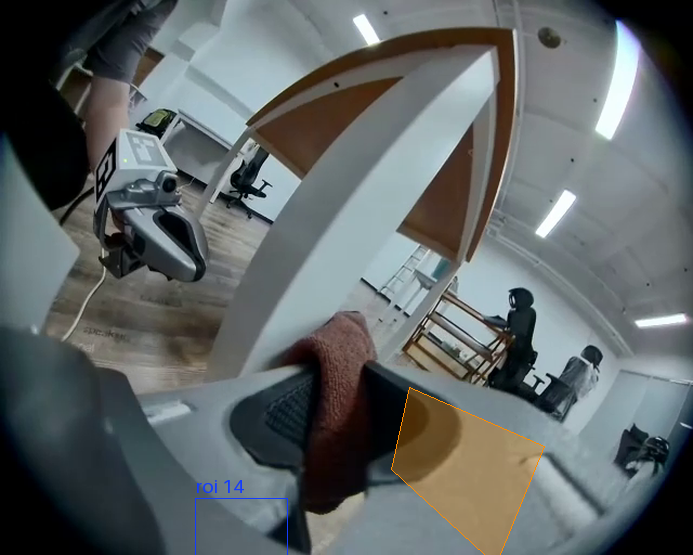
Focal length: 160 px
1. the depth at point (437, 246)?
71.2 centimeters.
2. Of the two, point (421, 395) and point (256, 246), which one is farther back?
Point (256, 246).
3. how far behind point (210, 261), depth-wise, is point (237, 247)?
38.6 centimeters.
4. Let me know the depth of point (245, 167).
187.6 centimeters.
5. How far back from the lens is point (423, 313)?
66.2 centimeters.
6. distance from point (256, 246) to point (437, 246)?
145.9 centimeters.
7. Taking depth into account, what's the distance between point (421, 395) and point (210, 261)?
97.9 centimeters.
